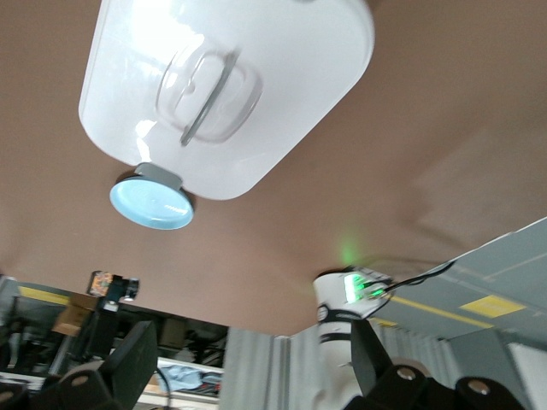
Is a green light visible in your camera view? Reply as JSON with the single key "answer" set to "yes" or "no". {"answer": "yes"}
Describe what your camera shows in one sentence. A large white object with a handle-like feature and a round light blue object are against a brown surface, with dark gripper fingers, a white robot arm with a glowing green light, and grey curtains toward the bottom.
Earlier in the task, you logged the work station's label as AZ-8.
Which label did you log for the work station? AZ-8
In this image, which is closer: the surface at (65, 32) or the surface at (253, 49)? the surface at (253, 49)
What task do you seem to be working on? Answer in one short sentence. I seem to be handling items on a brown surface, though the exact task isn't clear.
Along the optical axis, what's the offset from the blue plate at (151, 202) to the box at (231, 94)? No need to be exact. -0.42 m
